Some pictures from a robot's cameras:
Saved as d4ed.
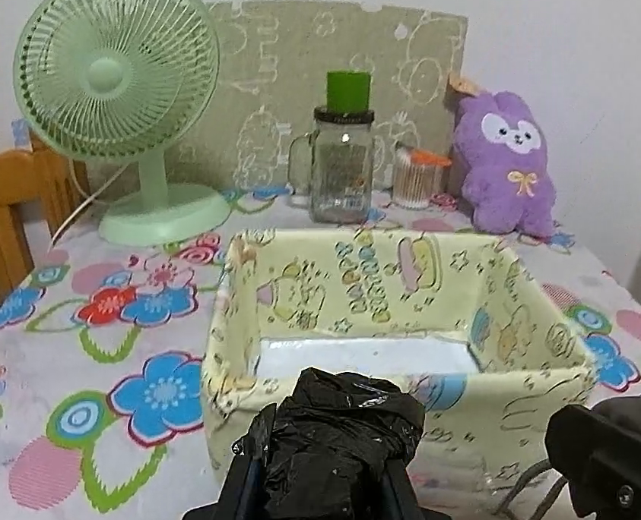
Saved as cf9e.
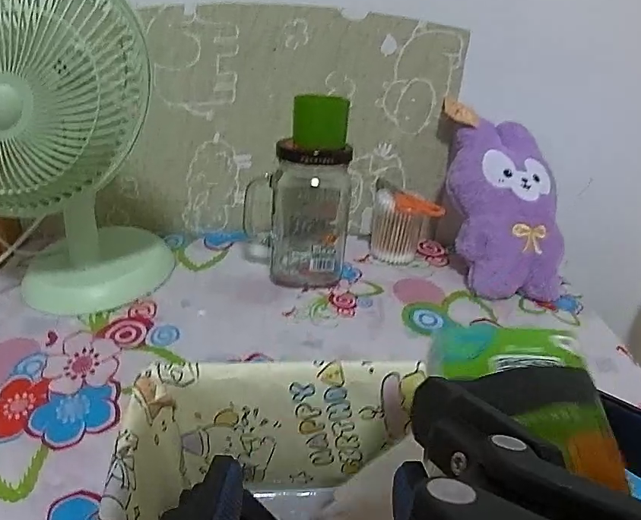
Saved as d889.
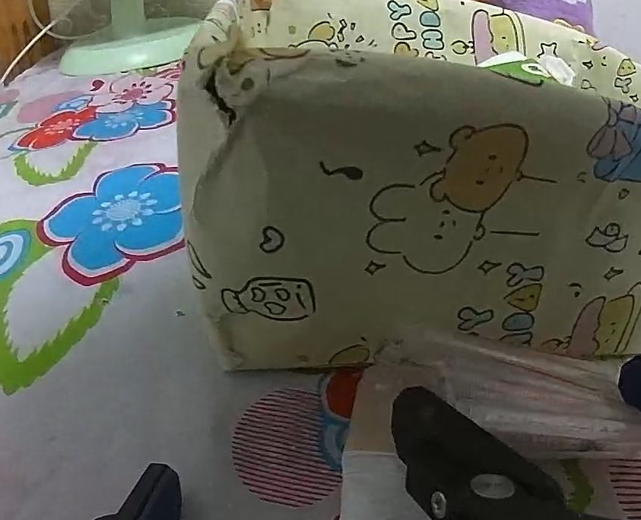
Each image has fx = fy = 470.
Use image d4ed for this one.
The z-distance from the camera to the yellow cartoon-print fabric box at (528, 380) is 0.198 meters.
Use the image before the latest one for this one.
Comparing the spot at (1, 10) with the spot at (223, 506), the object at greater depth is the spot at (1, 10).
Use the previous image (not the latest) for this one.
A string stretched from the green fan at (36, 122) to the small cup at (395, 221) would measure 0.374 meters.
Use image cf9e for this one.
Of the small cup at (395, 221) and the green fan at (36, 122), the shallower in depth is the green fan.
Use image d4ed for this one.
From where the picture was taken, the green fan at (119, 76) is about 0.399 meters away.
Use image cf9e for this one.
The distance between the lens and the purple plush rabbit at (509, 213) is 0.481 meters.
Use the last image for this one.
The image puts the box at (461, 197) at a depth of 0.103 meters.
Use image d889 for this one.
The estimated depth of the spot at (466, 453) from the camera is 0.075 meters.
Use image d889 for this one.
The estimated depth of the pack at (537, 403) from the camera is 0.116 meters.
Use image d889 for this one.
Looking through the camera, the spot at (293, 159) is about 0.090 meters away.
